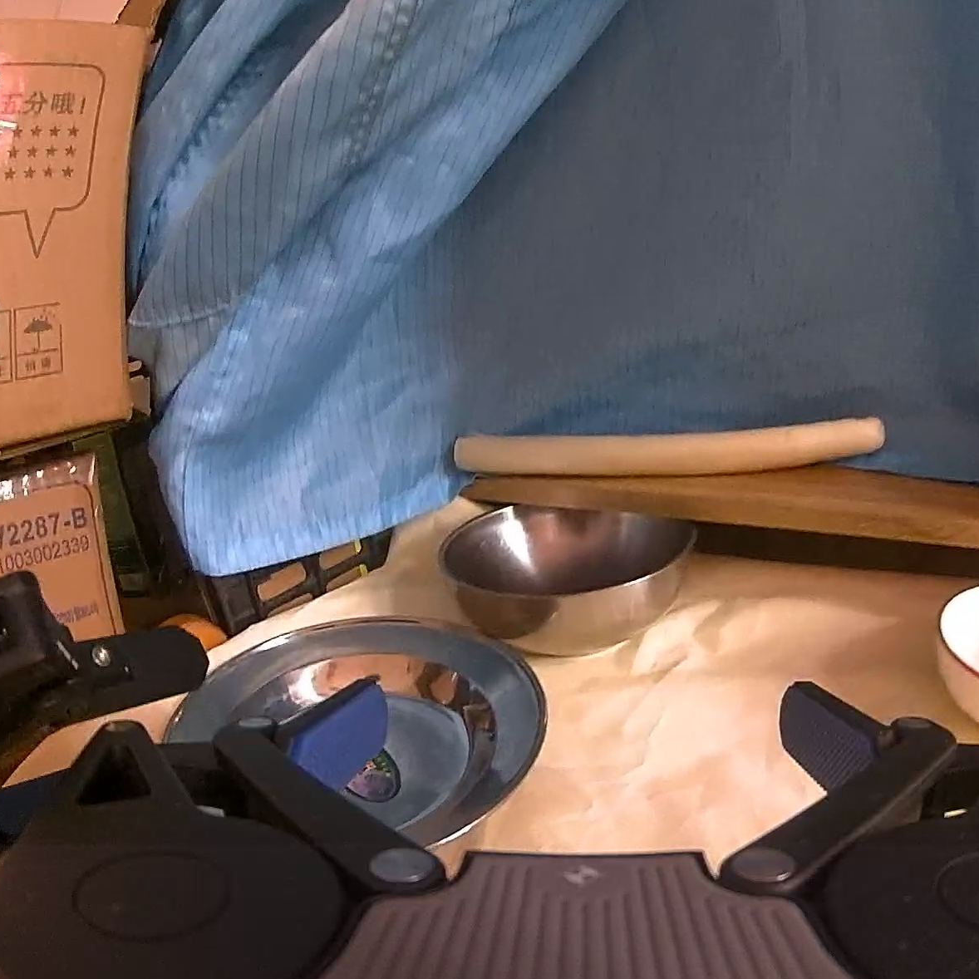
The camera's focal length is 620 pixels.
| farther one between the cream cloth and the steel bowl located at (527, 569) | steel bowl |
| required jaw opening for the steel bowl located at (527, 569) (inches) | 4.4 |
